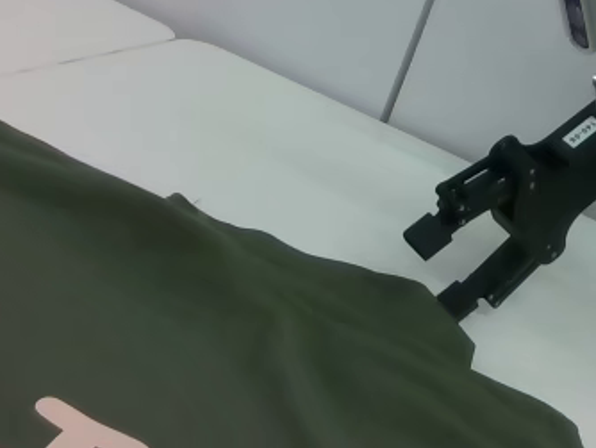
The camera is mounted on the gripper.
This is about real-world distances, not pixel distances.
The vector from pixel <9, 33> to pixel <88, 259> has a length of 30.4 centimetres.
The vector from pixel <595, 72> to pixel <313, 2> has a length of 22.7 centimetres.
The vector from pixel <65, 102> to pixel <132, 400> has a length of 29.9 centimetres.
